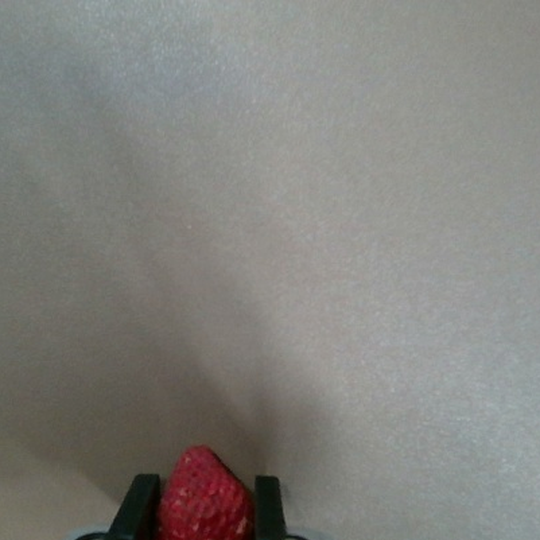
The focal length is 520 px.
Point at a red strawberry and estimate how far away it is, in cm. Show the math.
Pixel: (202, 508)
Edge pixels: (156, 515), (253, 515)
Size in the image = 253 - 156 = 97 px
Real size ≈ 2.6 cm
Depth = focal length · real size / size in the image = 520 · 2.6 / 97 = 13.9 cm
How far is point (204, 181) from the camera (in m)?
0.146
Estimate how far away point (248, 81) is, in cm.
14.2
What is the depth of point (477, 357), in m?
0.150
